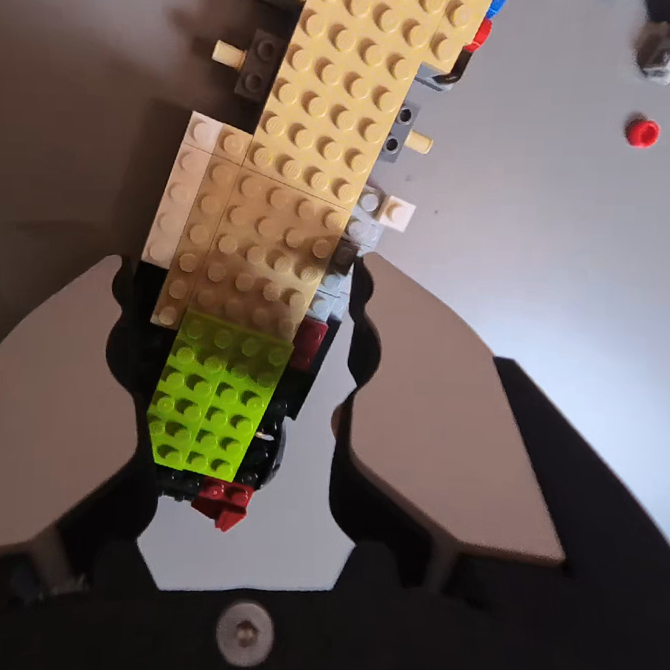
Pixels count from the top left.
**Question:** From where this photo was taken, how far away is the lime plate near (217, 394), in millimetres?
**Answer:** 138 millimetres

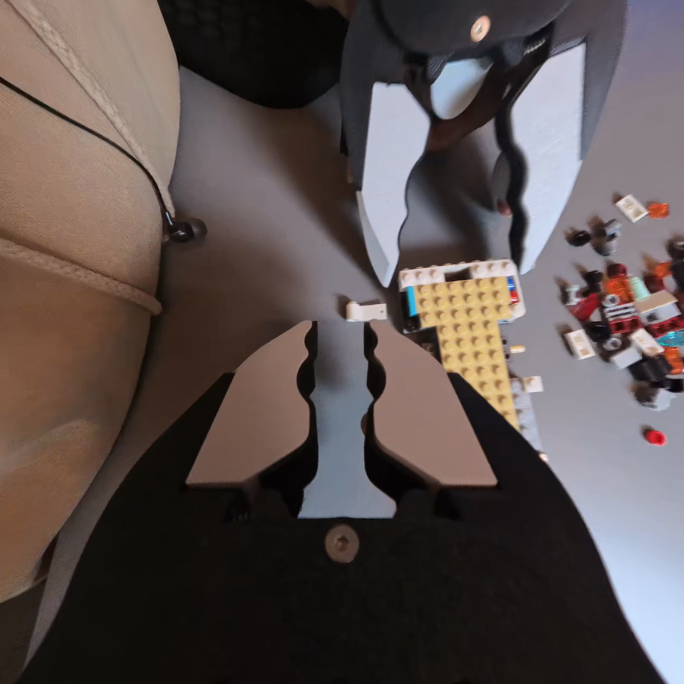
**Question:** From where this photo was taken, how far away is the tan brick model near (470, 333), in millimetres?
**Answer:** 155 millimetres

